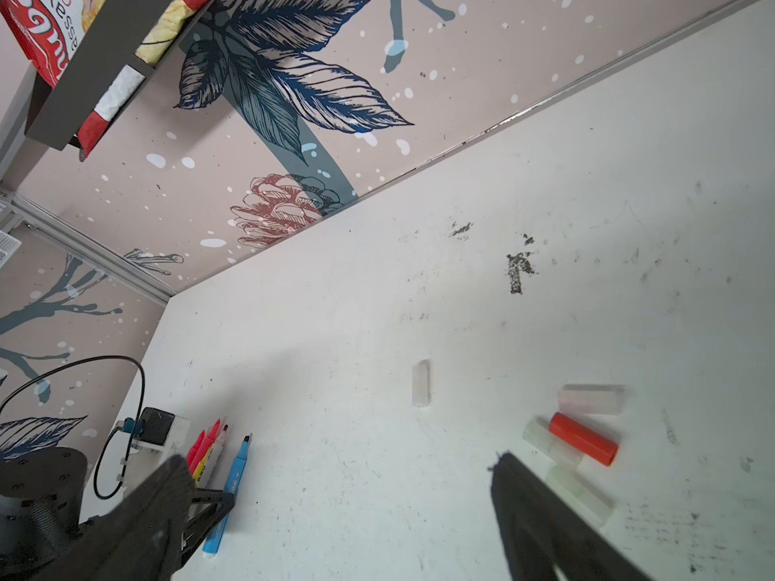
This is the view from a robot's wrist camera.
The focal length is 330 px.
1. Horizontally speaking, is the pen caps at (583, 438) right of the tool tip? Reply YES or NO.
YES
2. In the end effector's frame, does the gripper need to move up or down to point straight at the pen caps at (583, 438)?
down
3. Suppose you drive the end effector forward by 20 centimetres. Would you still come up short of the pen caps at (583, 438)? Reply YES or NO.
NO
